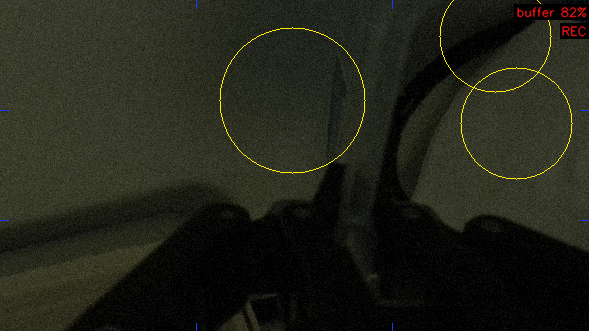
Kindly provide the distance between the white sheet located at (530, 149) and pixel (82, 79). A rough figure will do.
roughly 217 millimeters

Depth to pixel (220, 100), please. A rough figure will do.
roughly 234 millimeters

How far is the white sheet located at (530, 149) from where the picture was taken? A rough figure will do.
roughly 252 millimeters

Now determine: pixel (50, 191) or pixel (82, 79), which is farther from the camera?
pixel (50, 191)

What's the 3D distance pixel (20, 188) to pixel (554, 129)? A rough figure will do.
roughly 267 millimeters

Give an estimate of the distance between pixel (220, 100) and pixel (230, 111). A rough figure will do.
roughly 8 millimeters

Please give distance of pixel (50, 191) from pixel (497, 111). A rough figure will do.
roughly 226 millimeters

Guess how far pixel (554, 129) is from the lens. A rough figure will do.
roughly 248 millimeters

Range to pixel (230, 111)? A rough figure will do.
roughly 239 millimeters

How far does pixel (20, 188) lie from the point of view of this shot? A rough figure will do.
roughly 236 millimeters

